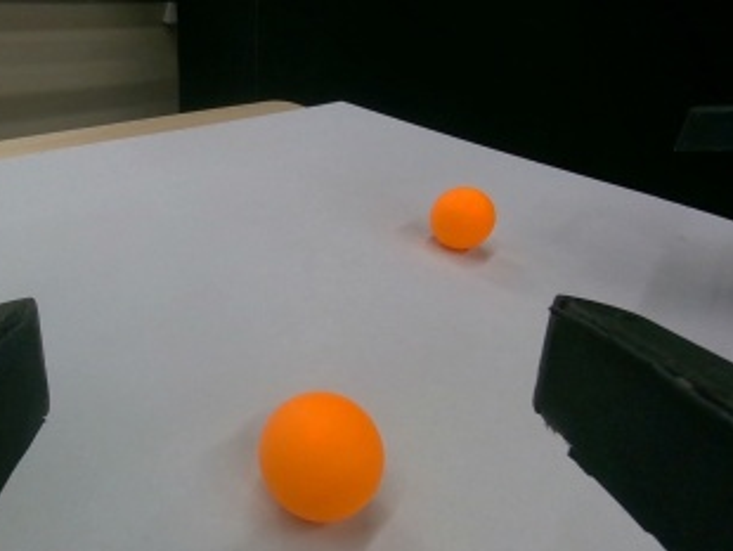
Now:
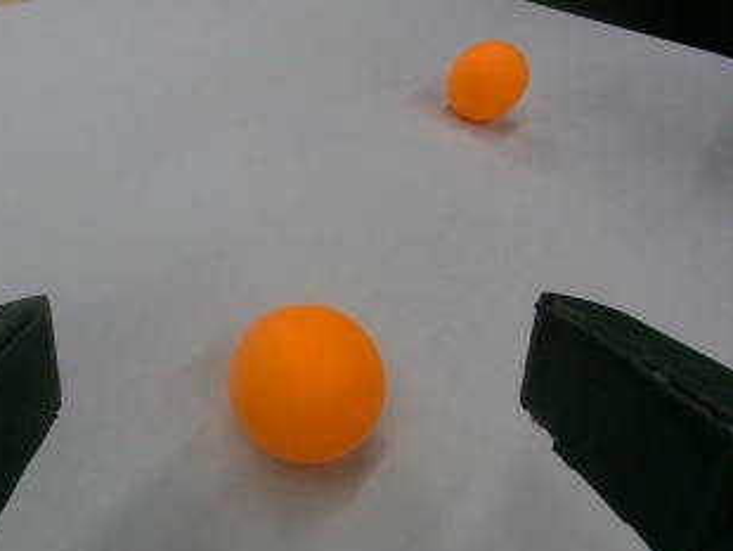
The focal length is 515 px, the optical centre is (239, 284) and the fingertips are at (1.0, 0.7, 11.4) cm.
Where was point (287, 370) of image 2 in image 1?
[307, 440]
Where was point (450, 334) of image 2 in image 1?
[441, 423]
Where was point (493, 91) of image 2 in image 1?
[469, 225]
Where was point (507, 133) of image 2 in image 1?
[483, 259]
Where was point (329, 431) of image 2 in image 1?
[341, 490]
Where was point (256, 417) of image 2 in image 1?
[281, 480]
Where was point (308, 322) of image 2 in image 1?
[323, 404]
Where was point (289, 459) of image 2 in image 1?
[307, 518]
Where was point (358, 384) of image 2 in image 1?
[364, 453]
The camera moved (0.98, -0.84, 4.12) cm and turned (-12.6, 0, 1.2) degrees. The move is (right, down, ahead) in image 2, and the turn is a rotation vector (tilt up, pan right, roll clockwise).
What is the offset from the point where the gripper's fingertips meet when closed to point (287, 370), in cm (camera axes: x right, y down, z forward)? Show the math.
Same point in image 1: (307, 440)
Lens distortion: small
Corrected for the turn = (307, 440) rotated by (12.6, 0, -1.2) degrees = (306, 321)
Shift in y = 321 − 370 = -49 px
Pixels from centre = 321 − 284 = 37 px
Depth = (focal length × move down − pixels from centre × move ahead) ÷ shift = (515 × (-0.84) − 37 × 4.12) ÷ (-49) = (-432.6 − 152.44) ÷ (-49) = -585.04 ÷ (-49) = 11.9 cm
Right of the camera = (x − centre x) × depth ÷ focal length = (287 − 239) × 11.9 ÷ 515 = 1.1 cm
Down from the camera = (y − centre y) × depth ÷ focal length = (370 − 284) × 11.9 ÷ 515 = 2.0 cm
Offset = (right, down, depth) − fingertips = (1.1, 2.0, 11.9) − (1.0, 0.7, 11.4) = (0.1, 1.3, 0.5) cm
Would the fingertips close on that exact spot? maybe
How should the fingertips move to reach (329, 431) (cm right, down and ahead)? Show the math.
Same point in image 1: (341, 490)
Lens distortion: small
Corrected for the turn = (341, 490) rotated by (12.6, 0, -1.2) degrees = (338, 365)
Shift in y = 365 − 431 = -66 px
Pixels from centre = 365 − 284 = 81 px
Depth = (focal length × move down − pixels from centre × move ahead) ÷ shift = (515 × (-0.84) − 81 × 4.12) ÷ (-66) = (-432.6 − 333.72) ÷ (-66) = -766.32 ÷ (-66) = 11.6 cm
Right of the camera = (x − centre x) × depth ÷ focal length = (329 − 239) × 11.6 ÷ 515 = 2.0 cm
Down from the camera = (y − centre y) × depth ÷ focal length = (431 − 284) × 11.6 ÷ 515 = 3.3 cm
Offset = (right, down, depth) − fingertips = (2.0, 3.3, 11.6) − (1.0, 0.7, 11.4) = (1.0, 2.6, 0.2) cm
Would the fingertips close on that exact spot? no
